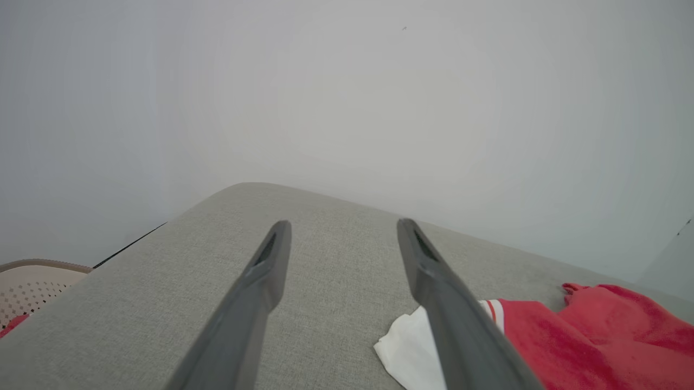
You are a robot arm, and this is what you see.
Question: How far away does pixel (203, 32) sit from the point where this was shot?
A: 0.874 m
B: 0.602 m
Answer: B: 0.602 m

Question: Figure out whether pixel (419, 367) or pixel (159, 207) is nearer the camera.
A: pixel (419, 367)
B: pixel (159, 207)
Answer: A: pixel (419, 367)

Question: Relative to the camera, is pixel (629, 153) farther off than pixel (231, 207)?
A: Yes
B: No
Answer: A: Yes

Question: Measure the straight-line distance from pixel (159, 207) to pixel (203, 32).
A: 0.525 m
B: 0.155 m
C: 0.233 m
D: 0.350 m
Answer: A: 0.525 m

Question: Need depth of pixel (426, 371) from the camera.
A: 0.237 m
B: 0.078 m
C: 0.113 m
D: 0.164 m
Answer: A: 0.237 m

Question: Depth to pixel (158, 171), please.
A: 0.486 m
B: 0.194 m
C: 0.307 m
D: 0.768 m
Answer: D: 0.768 m

